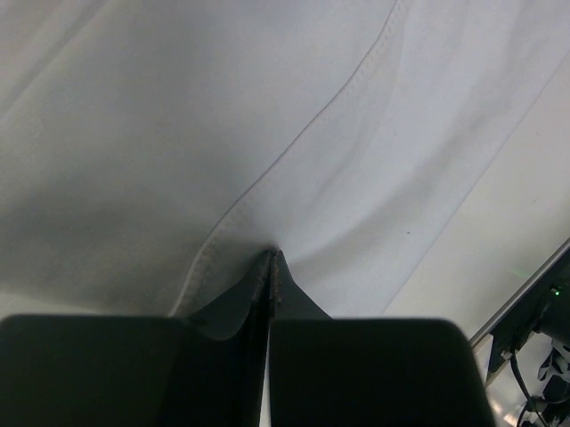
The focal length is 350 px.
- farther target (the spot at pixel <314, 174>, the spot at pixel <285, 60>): the spot at pixel <314, 174>
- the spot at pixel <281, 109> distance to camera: 12.8 cm
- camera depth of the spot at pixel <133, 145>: 10.4 cm
